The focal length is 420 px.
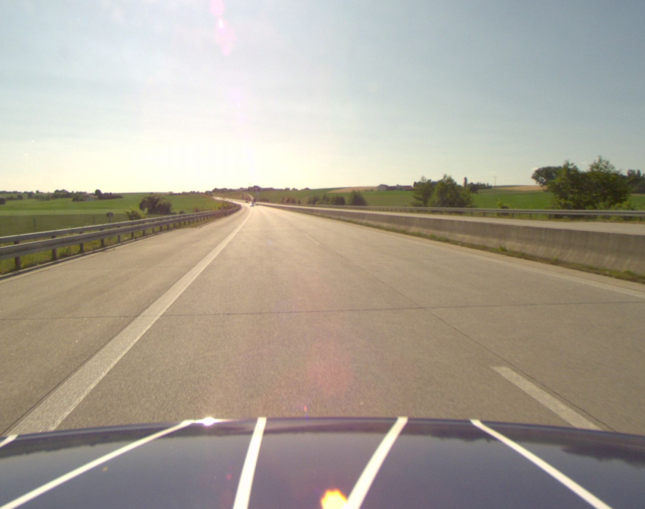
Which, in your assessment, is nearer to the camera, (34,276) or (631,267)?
(631,267)

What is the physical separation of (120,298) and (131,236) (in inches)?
600

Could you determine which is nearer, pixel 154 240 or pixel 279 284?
pixel 279 284

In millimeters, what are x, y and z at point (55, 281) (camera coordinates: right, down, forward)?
(-6331, 666, 9110)

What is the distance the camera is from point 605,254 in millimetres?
9268

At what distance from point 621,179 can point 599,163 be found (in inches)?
92.4

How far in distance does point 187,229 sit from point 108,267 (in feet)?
57.1

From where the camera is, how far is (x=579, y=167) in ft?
119

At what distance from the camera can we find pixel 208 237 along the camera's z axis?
2109 centimetres

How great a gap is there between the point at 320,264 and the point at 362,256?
1.88 meters

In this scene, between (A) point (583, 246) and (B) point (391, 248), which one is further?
(B) point (391, 248)

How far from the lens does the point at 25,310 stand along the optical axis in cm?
657

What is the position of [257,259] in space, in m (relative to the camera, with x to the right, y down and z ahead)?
(-2.08, 0.13, 12.55)

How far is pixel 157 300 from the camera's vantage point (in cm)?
726

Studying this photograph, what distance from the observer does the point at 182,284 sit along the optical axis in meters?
8.63

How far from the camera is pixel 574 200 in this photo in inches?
1394

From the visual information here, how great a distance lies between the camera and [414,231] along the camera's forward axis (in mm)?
19444

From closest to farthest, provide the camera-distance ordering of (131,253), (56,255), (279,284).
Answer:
(279,284) < (56,255) < (131,253)

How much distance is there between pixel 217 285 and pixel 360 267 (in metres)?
3.78

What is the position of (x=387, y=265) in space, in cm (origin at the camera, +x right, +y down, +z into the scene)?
(153, 24, 1106)

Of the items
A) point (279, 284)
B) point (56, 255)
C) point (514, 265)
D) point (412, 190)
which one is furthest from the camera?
point (412, 190)

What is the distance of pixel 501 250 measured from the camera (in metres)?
12.4

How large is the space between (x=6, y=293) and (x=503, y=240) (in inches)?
498
